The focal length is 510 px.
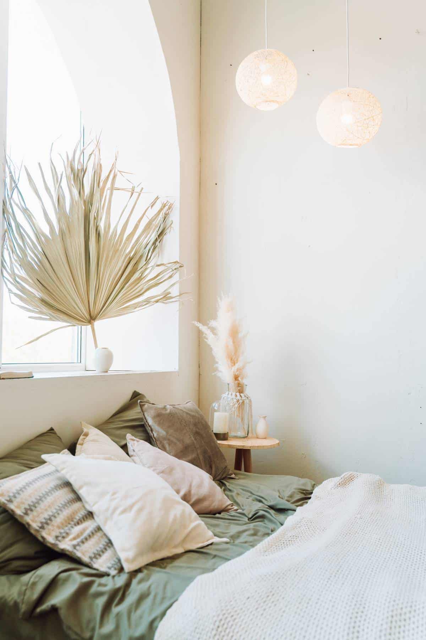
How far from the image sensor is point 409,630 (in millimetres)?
1013

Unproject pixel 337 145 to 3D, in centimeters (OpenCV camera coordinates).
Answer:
(62, -87, 254)

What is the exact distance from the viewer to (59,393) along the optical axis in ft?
6.58

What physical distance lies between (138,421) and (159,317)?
98cm

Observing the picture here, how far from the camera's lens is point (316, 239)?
315 centimetres

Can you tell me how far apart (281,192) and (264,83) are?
975 mm

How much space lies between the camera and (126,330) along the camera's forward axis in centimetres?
320

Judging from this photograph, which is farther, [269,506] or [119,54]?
[119,54]

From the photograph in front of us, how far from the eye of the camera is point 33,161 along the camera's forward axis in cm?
267

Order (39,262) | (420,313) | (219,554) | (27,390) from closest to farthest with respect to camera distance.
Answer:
(219,554), (27,390), (39,262), (420,313)

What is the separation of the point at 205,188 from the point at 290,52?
1011 mm

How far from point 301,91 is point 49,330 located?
2139 mm

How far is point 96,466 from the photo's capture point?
1.53m

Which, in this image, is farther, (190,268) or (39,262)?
(190,268)

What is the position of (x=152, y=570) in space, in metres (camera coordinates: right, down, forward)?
(-0.16, 0.65, 1.33)

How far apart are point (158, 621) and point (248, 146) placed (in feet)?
9.52

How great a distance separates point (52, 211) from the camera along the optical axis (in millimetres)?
2785

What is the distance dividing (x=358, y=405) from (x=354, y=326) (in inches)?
18.2

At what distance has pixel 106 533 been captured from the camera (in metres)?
1.38

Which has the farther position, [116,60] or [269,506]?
[116,60]

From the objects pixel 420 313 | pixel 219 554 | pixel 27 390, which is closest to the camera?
pixel 219 554

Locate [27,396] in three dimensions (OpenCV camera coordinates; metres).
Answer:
(-0.67, 0.28, 1.83)

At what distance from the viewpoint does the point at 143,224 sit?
10.3 ft
